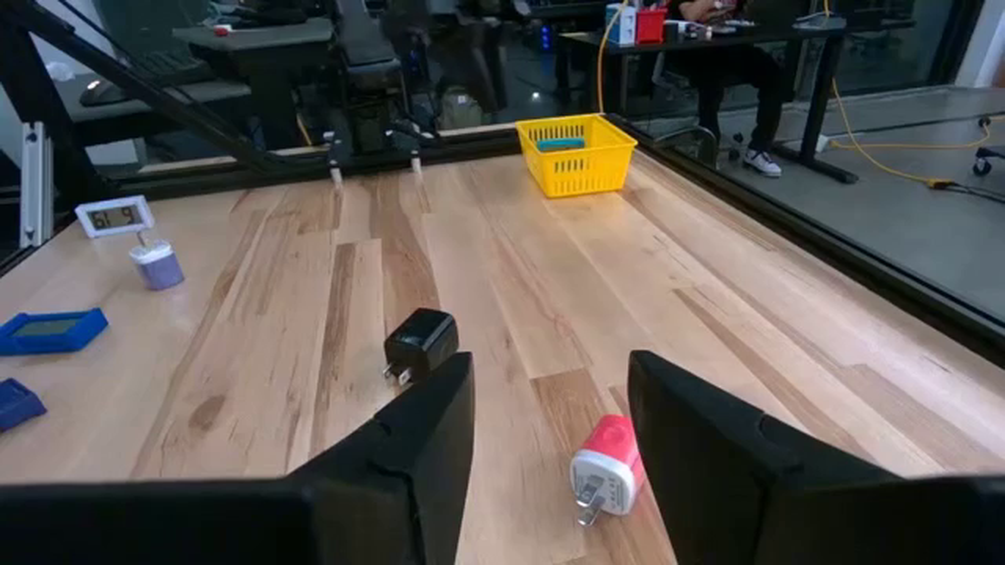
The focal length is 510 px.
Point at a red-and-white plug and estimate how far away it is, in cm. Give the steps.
Pixel: (605, 470)
Edge pixels: (597, 424), (614, 514)
Size in the image = sqrt((614 - 597)**2 + (514 - 424)**2) = 92 px
Actual size ~ 4.0 cm
Distance = focal length * actual size / size in the image = 510 * 4.0 / 92 = 22.2 cm
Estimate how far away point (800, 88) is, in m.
3.789
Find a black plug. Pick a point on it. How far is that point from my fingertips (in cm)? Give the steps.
Where the fingertips would meet: at (559, 370), depth ~ 10.9 cm
Black plug: at (420, 344), depth ~ 30.9 cm
Forward = object depth - fingertip depth = 30.9 - 10.9 = 20.0 cm
Right of the fingertips ~ -6.5 cm
Down from the fingertips ~ 1.8 cm
Straight-line distance = sqrt(forward**2 + right**2 + down**2) = sqrt(20.0**2 + (-6.5)**2 + 1.8**2) = 21.1 cm
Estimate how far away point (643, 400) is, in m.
0.095
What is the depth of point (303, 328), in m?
0.394
